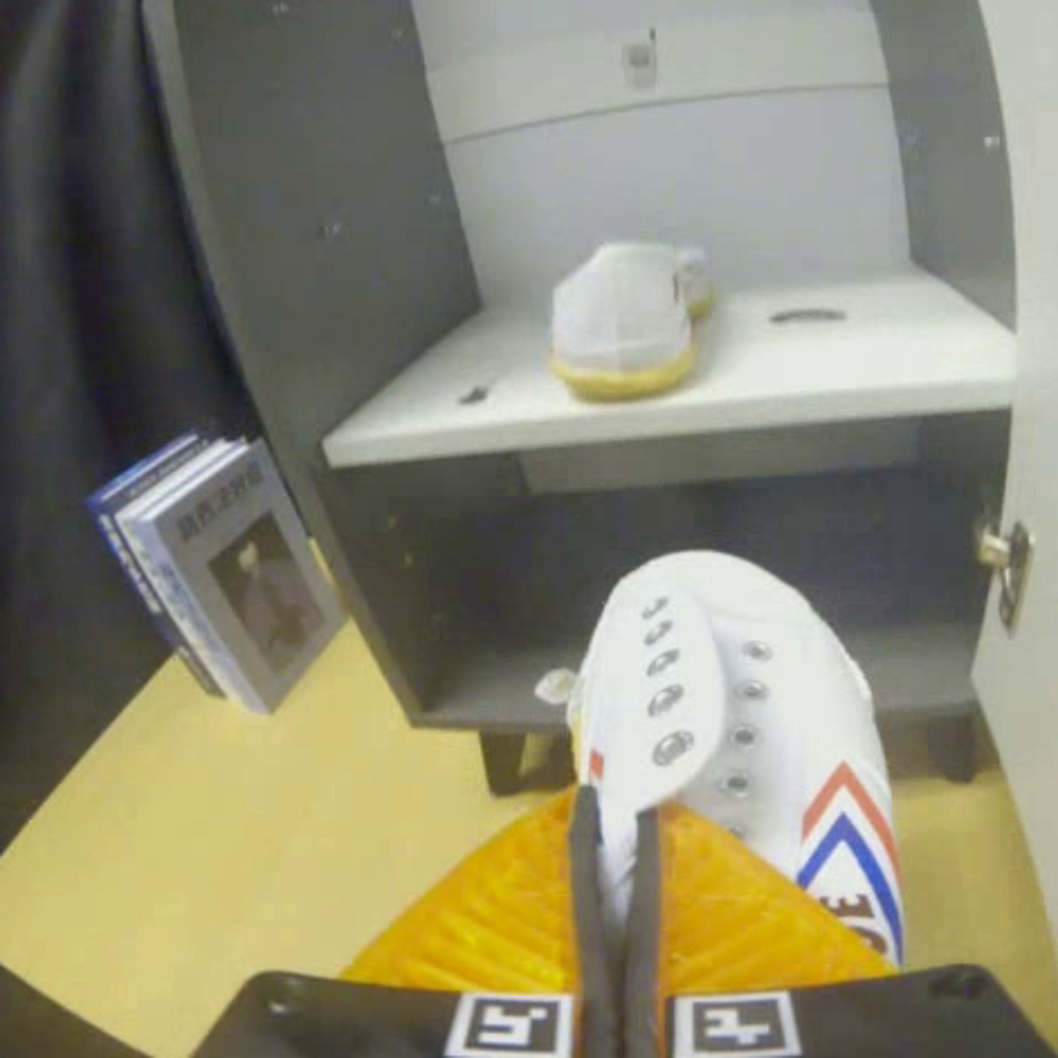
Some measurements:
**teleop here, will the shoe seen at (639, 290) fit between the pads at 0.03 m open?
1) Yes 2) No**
2

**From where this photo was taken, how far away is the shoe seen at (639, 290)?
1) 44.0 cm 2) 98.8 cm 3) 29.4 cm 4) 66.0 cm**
3

